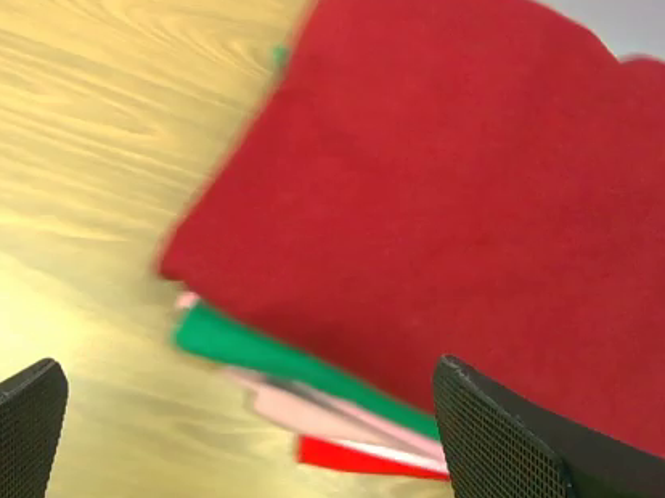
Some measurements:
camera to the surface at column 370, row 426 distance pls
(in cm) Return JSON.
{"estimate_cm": 33.4}
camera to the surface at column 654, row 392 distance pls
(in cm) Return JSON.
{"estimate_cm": 27.3}
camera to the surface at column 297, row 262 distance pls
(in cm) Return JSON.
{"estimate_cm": 26.7}
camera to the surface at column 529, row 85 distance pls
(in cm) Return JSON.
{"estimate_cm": 30.8}
